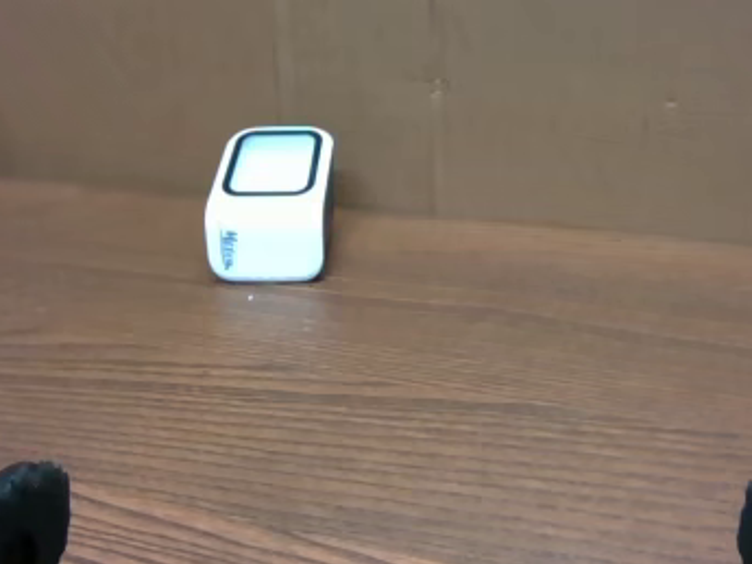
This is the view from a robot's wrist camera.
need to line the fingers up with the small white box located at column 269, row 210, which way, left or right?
Hmm, left.
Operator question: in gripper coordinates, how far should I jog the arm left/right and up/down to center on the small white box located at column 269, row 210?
Move the gripper 4.1 inches left and 4.9 inches down.
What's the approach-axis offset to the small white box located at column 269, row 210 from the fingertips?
About 16.4 inches, forward only.
